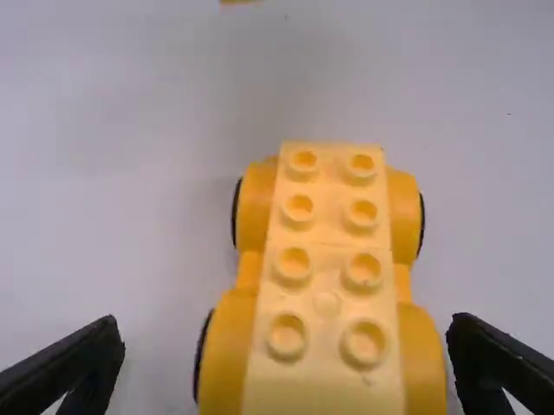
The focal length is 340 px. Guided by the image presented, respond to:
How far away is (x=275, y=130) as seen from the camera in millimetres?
168

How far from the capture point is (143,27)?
232 millimetres

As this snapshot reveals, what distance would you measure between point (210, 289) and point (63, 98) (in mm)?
150

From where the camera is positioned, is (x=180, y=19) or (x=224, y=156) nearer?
(x=224, y=156)

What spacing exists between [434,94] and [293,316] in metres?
0.159

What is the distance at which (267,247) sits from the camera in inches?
3.39

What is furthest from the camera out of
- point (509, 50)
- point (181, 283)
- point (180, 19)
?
point (180, 19)

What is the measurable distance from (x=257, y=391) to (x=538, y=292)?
4.22 inches

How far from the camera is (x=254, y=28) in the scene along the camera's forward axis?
228 millimetres

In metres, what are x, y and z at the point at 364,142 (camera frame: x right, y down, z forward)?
(0.039, -0.033, 0.162)

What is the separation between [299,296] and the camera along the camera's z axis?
0.257 ft

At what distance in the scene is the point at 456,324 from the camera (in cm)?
9.1

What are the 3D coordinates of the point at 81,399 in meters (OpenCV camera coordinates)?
(-0.049, 0.045, 0.081)

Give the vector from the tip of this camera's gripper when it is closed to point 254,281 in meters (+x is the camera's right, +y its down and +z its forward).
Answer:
(-0.009, -0.014, 0.003)

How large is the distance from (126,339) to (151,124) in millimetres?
108

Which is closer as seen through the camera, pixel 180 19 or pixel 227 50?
pixel 227 50

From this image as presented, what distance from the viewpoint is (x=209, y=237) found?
0.133 meters

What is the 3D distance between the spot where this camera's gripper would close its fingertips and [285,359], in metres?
0.024

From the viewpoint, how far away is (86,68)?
0.204m

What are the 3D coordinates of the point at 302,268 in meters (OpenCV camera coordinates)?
(0.004, 0.014, 0.082)

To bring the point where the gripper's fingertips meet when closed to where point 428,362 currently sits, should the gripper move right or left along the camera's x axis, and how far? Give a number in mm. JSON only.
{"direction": "right", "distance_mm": 32}

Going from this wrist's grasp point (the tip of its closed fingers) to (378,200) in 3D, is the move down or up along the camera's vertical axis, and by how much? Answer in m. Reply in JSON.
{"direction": "up", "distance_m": 0.037}

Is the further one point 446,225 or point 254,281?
point 446,225

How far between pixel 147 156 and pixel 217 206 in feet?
0.154

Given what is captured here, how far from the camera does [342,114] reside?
0.174m

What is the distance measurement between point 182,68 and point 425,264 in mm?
173

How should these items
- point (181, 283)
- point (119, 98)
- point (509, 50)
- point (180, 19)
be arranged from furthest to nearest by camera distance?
1. point (180, 19)
2. point (509, 50)
3. point (119, 98)
4. point (181, 283)
